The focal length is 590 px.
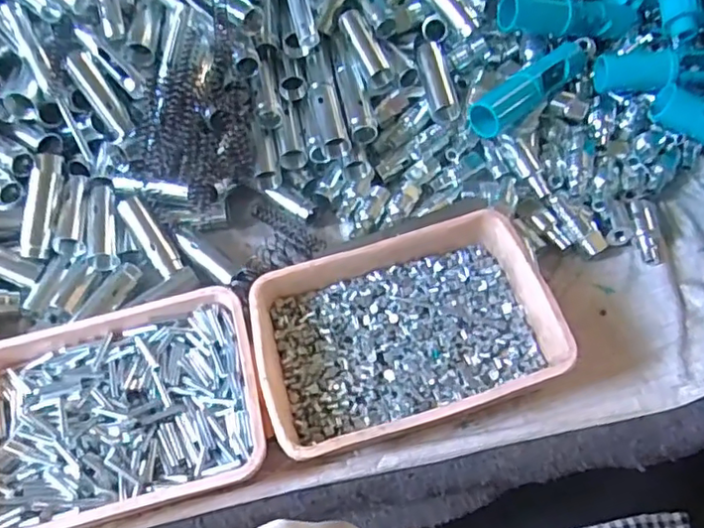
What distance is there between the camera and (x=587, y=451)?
39.8 cm

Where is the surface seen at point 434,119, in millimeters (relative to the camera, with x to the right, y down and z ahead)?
(70, -122, 501)

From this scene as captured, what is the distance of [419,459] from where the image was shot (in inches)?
15.42

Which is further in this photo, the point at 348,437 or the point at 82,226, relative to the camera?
the point at 82,226

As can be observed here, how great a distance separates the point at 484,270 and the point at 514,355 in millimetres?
72

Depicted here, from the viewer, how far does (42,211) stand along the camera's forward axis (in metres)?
0.475

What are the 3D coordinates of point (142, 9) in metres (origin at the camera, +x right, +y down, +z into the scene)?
(-0.180, -0.219, 0.509)

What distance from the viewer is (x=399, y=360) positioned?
426 millimetres

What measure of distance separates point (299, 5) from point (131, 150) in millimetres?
188

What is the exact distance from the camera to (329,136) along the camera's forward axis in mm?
475

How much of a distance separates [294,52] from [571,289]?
30.9 centimetres

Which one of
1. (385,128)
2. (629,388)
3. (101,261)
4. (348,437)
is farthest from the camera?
(385,128)

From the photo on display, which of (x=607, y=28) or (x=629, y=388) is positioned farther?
(x=607, y=28)

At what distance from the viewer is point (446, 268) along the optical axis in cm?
46.2

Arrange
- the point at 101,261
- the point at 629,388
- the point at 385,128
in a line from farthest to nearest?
the point at 385,128, the point at 101,261, the point at 629,388

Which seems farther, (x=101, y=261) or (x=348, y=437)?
(x=101, y=261)

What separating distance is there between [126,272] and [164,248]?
0.035m

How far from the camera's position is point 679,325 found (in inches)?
16.85

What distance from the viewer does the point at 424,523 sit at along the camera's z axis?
1.382 feet

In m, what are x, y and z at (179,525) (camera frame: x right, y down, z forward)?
(-0.113, 0.171, 0.388)

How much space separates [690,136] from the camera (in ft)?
1.636

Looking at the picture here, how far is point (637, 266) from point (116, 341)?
39.7 cm

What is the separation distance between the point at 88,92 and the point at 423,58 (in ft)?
0.924
